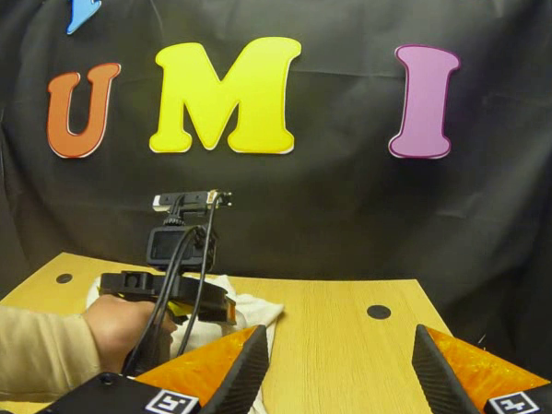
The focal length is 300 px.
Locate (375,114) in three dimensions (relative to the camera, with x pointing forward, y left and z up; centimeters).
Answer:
(59.9, -21.3, 23.6)

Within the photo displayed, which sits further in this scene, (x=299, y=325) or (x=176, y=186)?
(x=176, y=186)

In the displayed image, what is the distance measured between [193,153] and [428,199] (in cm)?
58.7

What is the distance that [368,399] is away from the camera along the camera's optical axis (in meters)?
0.34

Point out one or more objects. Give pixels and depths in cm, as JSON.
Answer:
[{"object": "garment", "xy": [252, 313], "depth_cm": 57.7}]

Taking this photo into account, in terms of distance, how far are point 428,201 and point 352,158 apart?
230 mm

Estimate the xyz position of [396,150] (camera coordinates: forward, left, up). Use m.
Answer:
(0.618, -0.270, 0.148)

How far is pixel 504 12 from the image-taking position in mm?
450

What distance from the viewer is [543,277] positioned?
52.5 cm

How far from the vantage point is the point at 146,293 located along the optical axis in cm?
25.5

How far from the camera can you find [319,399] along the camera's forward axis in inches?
14.02

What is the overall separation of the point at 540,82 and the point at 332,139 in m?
0.64

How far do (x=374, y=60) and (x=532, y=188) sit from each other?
571mm

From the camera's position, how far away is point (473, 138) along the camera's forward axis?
58.5 centimetres

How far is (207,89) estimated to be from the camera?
2.072 feet

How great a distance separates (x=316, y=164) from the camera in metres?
0.65

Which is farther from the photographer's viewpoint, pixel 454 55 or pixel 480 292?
pixel 480 292

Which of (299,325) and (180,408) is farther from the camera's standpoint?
(299,325)
